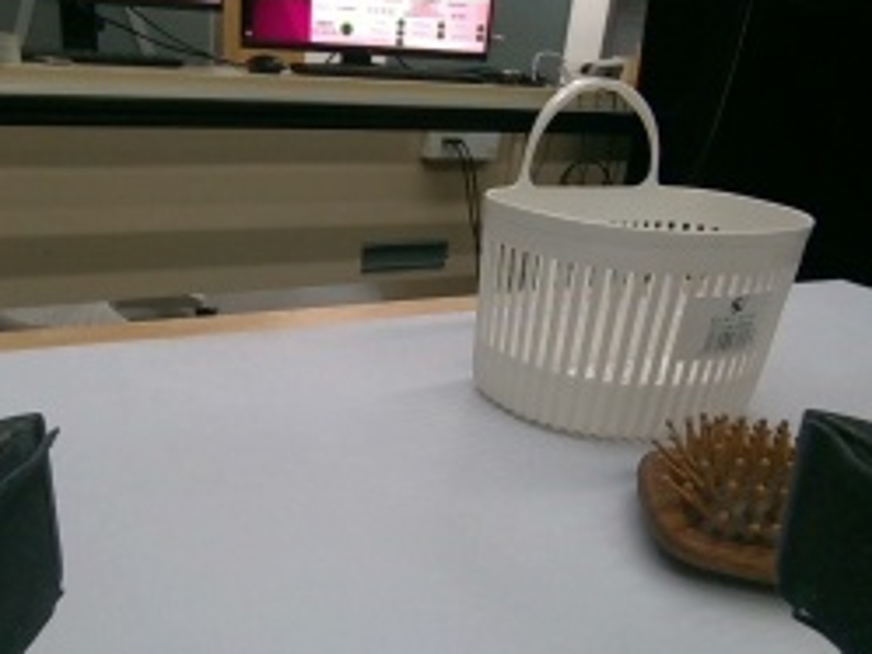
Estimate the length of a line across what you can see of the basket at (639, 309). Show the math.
Real size ~ 14.4 cm
Edges: (484, 219), (779, 321)
Size in the image = sqrt((779 - 484)**2 + (321 - 219)**2) = 312 px
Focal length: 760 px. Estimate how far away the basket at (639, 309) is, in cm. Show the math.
Distance = focal length * real size / size in the image = 760 * 14.4 / 312 = 35.1 cm
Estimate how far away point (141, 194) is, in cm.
141.4
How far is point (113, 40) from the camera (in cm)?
184.3
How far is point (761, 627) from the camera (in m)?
0.239
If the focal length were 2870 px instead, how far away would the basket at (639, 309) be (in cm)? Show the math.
Distance = focal length * real size / size in the image = 2870 * 14.4 / 312 = 132.5 cm
